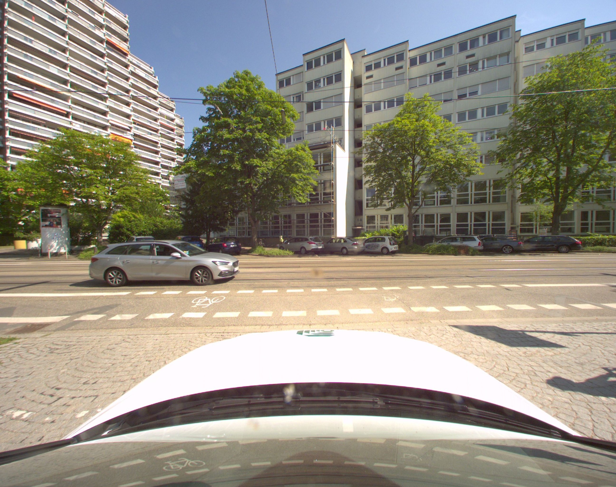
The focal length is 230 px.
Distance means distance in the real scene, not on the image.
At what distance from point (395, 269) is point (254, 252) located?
12.4m

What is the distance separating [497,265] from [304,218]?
2266 cm

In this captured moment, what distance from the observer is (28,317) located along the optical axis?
16.0 ft

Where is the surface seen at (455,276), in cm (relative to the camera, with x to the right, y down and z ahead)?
(511, 123, 824)

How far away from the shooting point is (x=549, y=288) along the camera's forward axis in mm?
6494

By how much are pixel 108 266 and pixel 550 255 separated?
24525mm

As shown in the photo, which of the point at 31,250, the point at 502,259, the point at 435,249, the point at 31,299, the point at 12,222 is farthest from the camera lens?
the point at 12,222

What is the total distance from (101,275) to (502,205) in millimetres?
35152

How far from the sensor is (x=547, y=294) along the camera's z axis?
234 inches

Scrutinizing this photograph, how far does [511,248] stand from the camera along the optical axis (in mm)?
18324

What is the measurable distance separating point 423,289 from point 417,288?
6.3 inches

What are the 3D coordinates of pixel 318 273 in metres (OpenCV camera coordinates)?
(0.24, 1.24, 9.26)

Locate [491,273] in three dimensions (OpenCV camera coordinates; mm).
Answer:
(6888, 1189, 8885)

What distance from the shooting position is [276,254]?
55.7ft

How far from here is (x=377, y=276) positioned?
8444mm

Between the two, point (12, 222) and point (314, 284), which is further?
point (12, 222)

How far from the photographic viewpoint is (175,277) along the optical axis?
24.3ft

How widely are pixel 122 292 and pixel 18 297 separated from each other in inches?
98.1

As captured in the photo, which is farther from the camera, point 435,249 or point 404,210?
point 404,210

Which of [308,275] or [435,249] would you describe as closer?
[308,275]

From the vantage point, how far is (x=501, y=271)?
9.36m

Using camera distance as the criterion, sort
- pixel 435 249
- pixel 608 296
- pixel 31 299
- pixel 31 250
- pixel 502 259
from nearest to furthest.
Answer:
pixel 608 296 < pixel 31 299 < pixel 502 259 < pixel 435 249 < pixel 31 250

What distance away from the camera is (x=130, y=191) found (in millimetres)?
18547
